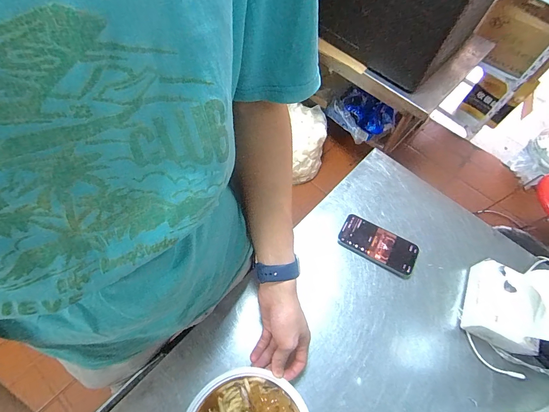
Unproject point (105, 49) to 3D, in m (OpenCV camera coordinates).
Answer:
(-0.080, -0.074, 0.143)

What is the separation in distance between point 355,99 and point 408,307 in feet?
3.92

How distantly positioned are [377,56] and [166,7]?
118.0 cm

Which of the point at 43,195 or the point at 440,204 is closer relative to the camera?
the point at 43,195

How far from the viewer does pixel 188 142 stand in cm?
20.7

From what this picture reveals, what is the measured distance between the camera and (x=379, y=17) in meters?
1.06

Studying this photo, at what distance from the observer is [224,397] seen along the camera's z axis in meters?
0.41

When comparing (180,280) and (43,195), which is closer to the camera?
(43,195)

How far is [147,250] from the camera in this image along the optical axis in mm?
234

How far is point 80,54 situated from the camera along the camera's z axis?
0.14 metres

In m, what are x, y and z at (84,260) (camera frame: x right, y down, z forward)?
(-0.136, 0.039, 0.215)

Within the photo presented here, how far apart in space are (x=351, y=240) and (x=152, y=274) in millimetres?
380

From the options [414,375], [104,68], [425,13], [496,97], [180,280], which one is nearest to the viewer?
[104,68]

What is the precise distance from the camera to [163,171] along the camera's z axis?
0.697 feet

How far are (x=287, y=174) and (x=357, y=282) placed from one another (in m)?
0.28

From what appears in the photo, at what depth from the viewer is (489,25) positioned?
5.542 ft

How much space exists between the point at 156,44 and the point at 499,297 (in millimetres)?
587

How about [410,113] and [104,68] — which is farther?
[410,113]

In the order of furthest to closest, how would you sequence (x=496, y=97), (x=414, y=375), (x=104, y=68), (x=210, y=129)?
(x=496, y=97) > (x=414, y=375) > (x=210, y=129) > (x=104, y=68)

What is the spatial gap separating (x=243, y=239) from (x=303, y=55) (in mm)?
234

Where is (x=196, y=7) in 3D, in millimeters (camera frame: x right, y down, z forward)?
(-42, -106, 162)

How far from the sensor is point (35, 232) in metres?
0.19

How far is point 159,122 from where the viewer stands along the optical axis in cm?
18.9
